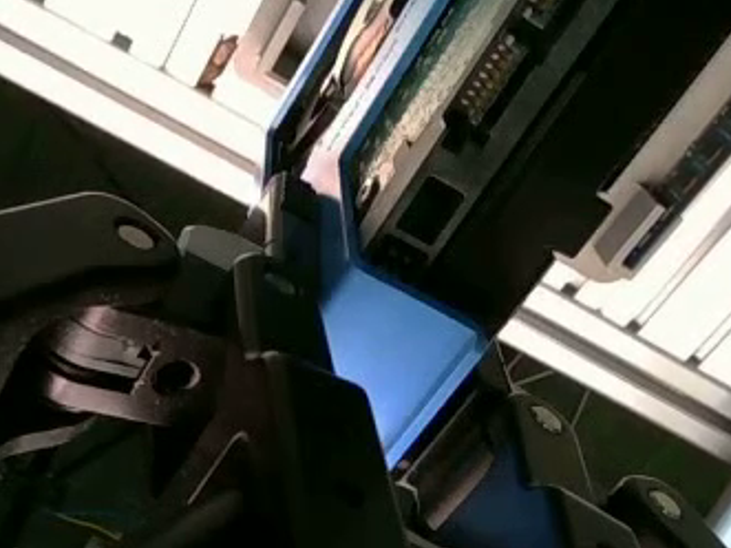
Input: Point (x=526, y=266) closer than point (x=628, y=219)? Answer yes or no.
Output: yes
Input: how far away is point (x=85, y=522) from the camera in this shot
(Unit: centimeters)
Output: 152.1 cm
Input: Okay, point (x=352, y=361) versus point (x=553, y=496): which one's closer to the camera?
Output: point (x=553, y=496)
Input: Estimate the camera's range to point (x=606, y=140). (Unit: centimeters)
Output: 11.9 cm
Input: distance from camera to point (x=495, y=299) in centimeters?
Output: 13.0 cm
Input: If I drew a straight line from point (x=85, y=522) to point (x=352, y=361), how long would it be in centimeters?
Output: 154.2 cm
